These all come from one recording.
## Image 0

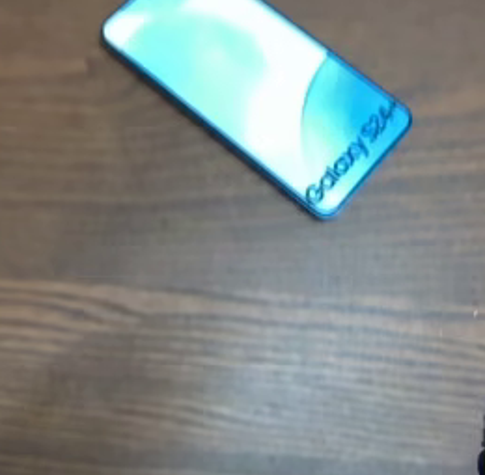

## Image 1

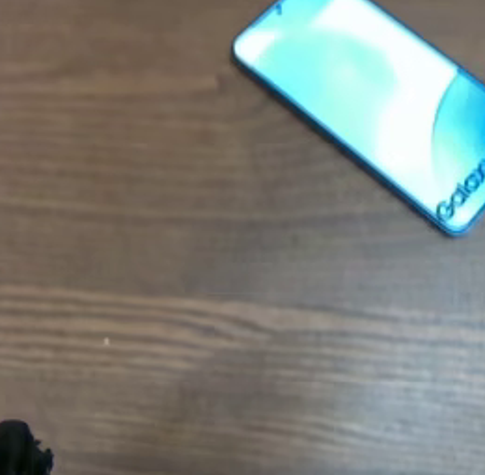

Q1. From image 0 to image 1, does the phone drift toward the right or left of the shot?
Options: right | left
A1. right

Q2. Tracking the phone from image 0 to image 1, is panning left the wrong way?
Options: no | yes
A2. yes

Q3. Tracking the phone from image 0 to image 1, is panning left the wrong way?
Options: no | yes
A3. yes

